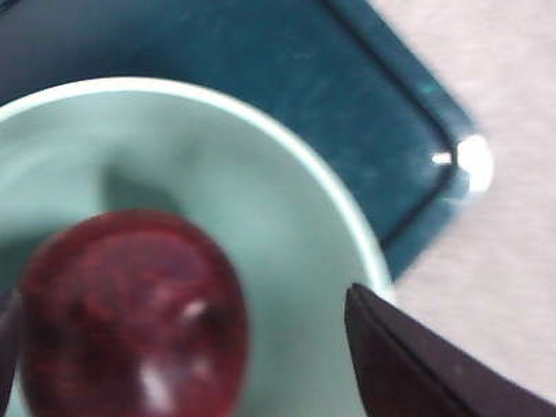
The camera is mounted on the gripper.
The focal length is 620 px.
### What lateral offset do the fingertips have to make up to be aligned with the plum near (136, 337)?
left 0.012 metres

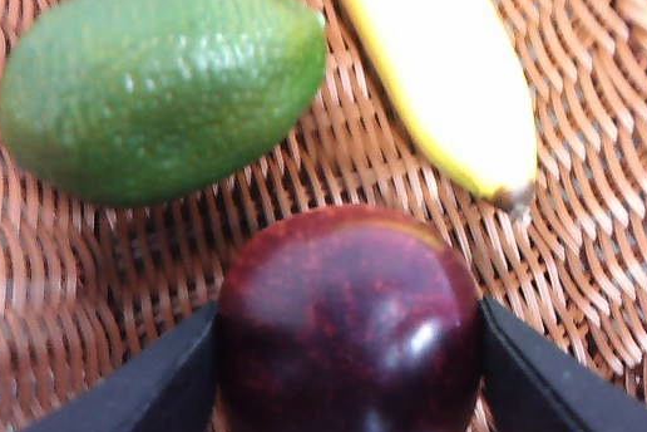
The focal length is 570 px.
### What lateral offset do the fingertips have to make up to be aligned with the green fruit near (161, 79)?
left 0.046 metres

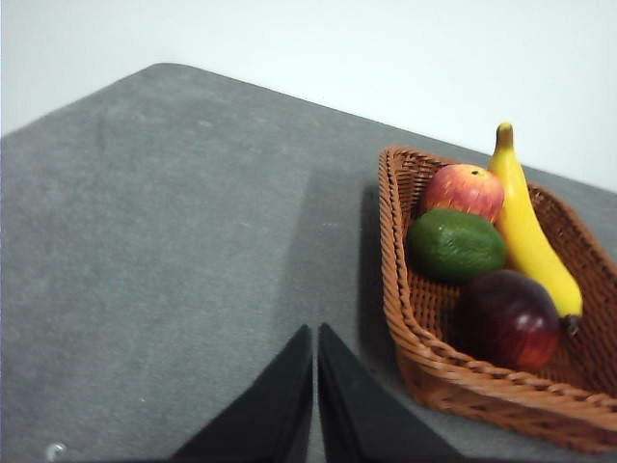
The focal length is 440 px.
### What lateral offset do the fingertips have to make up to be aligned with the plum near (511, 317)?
right 0.115 metres

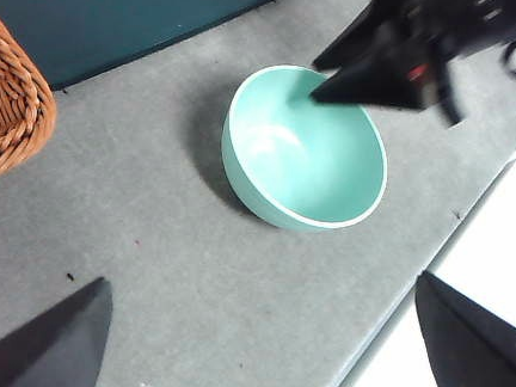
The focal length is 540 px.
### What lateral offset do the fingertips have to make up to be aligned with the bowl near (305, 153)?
right 0.030 metres

